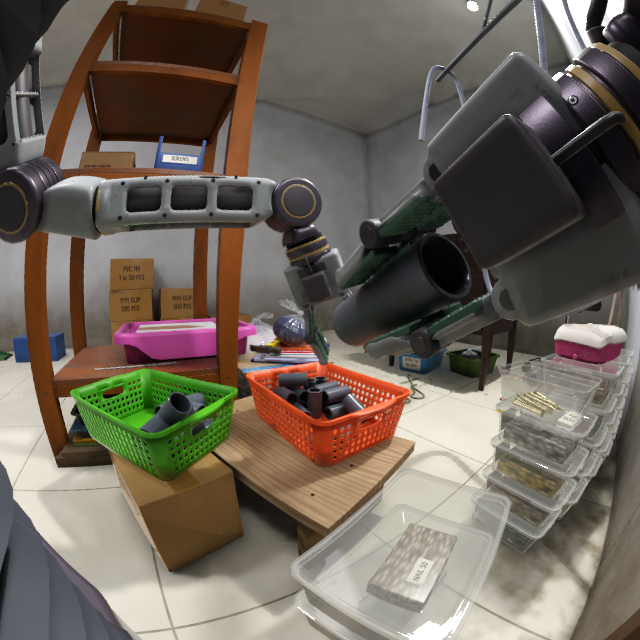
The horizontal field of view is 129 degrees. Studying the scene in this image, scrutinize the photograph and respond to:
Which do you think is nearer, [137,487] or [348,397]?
[137,487]

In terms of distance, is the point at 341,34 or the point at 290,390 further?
the point at 341,34

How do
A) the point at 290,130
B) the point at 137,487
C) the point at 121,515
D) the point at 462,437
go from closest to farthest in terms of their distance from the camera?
the point at 137,487
the point at 121,515
the point at 462,437
the point at 290,130

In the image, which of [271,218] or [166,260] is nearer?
[271,218]

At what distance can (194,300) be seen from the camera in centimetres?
113.8

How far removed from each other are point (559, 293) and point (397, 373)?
5.106 feet

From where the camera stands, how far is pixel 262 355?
0.916 meters

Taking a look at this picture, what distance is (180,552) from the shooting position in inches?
12.43

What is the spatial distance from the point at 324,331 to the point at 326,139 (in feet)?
7.639

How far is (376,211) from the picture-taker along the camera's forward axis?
3.296 meters

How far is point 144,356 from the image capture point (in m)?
0.745

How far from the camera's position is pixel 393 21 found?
49.02 inches

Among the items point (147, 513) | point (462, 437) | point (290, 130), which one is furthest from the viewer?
point (290, 130)

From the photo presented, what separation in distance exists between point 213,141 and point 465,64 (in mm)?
2382

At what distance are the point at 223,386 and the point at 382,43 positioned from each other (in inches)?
107.47

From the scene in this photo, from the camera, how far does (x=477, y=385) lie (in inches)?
50.27

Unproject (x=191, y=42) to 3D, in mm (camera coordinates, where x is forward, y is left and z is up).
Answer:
(674, 527, 1137)

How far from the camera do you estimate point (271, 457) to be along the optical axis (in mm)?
453

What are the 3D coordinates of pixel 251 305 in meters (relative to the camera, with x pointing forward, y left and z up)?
(2.710, 0.667, 0.141)

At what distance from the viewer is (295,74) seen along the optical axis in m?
2.013

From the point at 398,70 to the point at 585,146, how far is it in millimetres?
3009

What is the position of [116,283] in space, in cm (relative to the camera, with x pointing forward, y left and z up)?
(176.2, 154.7, 27.8)

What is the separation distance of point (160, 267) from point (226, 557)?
2.375 m
